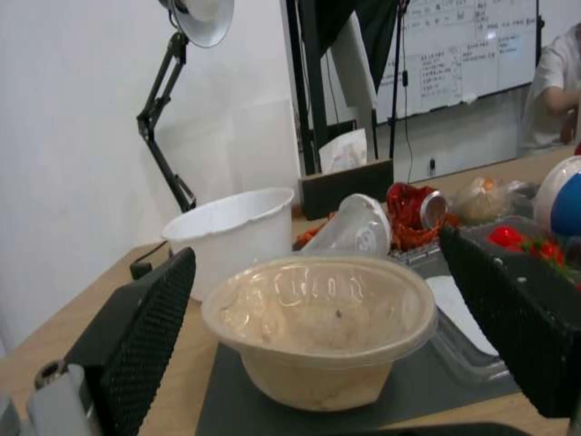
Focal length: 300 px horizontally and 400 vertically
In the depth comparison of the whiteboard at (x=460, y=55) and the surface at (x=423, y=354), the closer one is the surface at (x=423, y=354).
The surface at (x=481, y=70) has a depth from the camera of 2523 millimeters.
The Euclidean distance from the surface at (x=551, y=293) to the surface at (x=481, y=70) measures 3074 millimeters.
